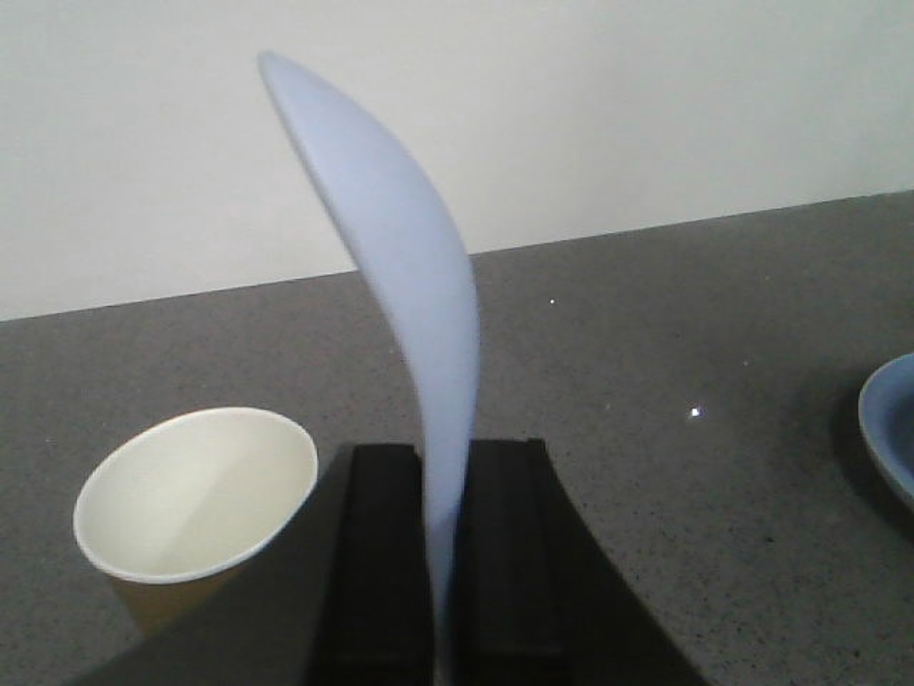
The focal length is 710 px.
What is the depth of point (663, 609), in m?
0.362
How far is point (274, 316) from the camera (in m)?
0.631
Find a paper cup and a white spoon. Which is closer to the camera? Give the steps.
Paper cup: at (193, 493), depth ≈ 31.4 cm
White spoon: at (407, 273), depth ≈ 9.1 cm
Depths: 9.1 < 31.4
Closer: white spoon
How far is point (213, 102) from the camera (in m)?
0.598
